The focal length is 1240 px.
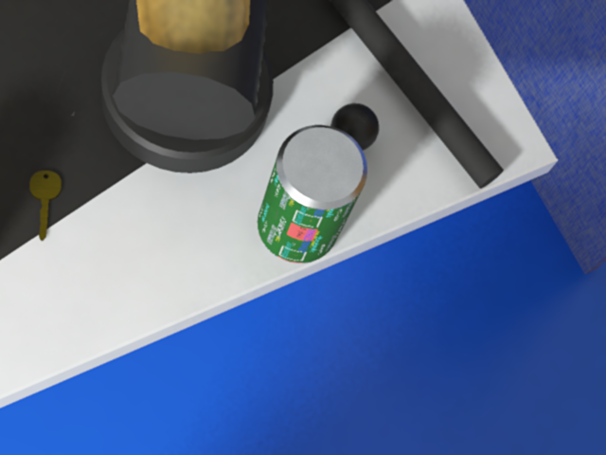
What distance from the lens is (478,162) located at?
1008mm

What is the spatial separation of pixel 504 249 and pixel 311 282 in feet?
0.904

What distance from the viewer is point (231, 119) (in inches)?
36.13

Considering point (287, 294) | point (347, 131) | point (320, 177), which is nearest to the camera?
point (320, 177)

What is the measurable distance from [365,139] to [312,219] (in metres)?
0.131

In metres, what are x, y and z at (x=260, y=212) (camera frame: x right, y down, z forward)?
(-0.033, -0.011, 0.959)

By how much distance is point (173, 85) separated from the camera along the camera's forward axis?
2.877 feet

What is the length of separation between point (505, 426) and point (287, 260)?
727 millimetres

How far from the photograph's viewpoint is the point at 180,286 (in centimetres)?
95.6

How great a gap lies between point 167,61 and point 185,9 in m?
0.060

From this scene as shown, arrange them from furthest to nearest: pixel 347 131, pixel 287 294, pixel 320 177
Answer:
pixel 287 294
pixel 347 131
pixel 320 177

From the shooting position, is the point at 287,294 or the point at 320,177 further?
the point at 287,294

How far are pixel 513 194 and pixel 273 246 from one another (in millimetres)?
831

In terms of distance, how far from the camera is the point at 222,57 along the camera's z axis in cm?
87.4

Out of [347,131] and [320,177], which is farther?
[347,131]

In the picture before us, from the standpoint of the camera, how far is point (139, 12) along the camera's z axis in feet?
2.821

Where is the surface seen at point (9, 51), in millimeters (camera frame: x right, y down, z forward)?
(-238, -143, 1006)

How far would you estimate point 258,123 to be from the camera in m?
0.980

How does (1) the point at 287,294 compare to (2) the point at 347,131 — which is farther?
(1) the point at 287,294

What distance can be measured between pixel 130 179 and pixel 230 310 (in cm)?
63.8

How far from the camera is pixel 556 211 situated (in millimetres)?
1706

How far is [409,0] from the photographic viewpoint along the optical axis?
42.67 inches

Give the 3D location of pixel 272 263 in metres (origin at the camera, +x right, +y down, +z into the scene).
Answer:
(-0.024, 0.028, 0.975)
